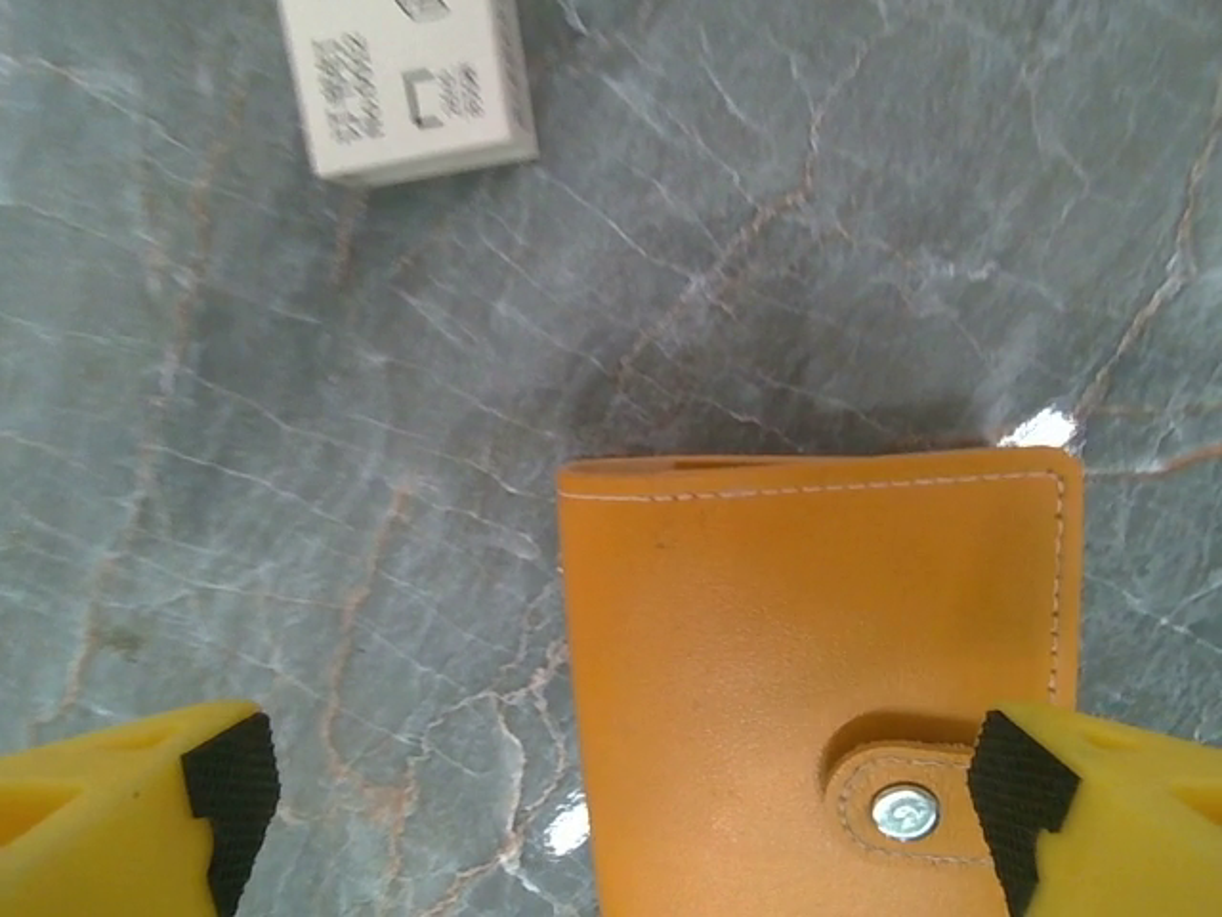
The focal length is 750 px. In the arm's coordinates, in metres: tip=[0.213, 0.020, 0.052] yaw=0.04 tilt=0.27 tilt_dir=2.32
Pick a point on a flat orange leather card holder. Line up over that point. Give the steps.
Flat orange leather card holder: at (823, 669)
Going straight down, the gripper lands at: (641, 666)
Error right in the picture ≈ 0.026 m
Error up in the picture ≈ 0.002 m
Picture right, in the arm's axes = (cos(yaw), sin(yaw)) = (cos(0.04), sin(0.04)) = (0.999, 0.040)
Picture up, in the arm's axes = (-sin(yaw), cos(yaw)) = (-0.040, 0.999)
Move = error right × picture right + error up × picture up = 0.026 × (0.999, 0.040) + 0.002 × (-0.040, 0.999) = (0.026, 0.003) m
Target = tip + move = (0.213, 0.020) + (0.026, 0.003) = (0.239, 0.023) m
Distance to move = √(0.026² + 0.003²) = 0.026 m
Already lined up (within 0.02 m)? 0.026 ≥ 0.02, so no
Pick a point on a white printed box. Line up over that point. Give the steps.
White printed box: at (407, 86)
Going straight down, the gripper lands at: (641, 666)
Error right in the picture ≈ -0.034 m
Error up in the picture ≈ 0.081 m
Picture right, in the arm's axes = (cos(yaw), sin(yaw)) = (cos(0.04), sin(0.04)) = (0.999, 0.040)
Picture up, in the arm's axes = (-sin(yaw), cos(yaw)) = (-0.040, 0.999)
Move = error right × picture right + error up × picture up = -0.034 × (0.999, 0.040) + 0.081 × (-0.040, 0.999) = (-0.037, 0.080) m
Target = tip + move = (0.213, 0.020) + (-0.037, 0.080) = (0.176, 0.100) m
Distance to move = √((-0.037)² + 0.080²) = 0.088 m
Already lined up (within 0.02 m)? 0.088 ≥ 0.02, so no
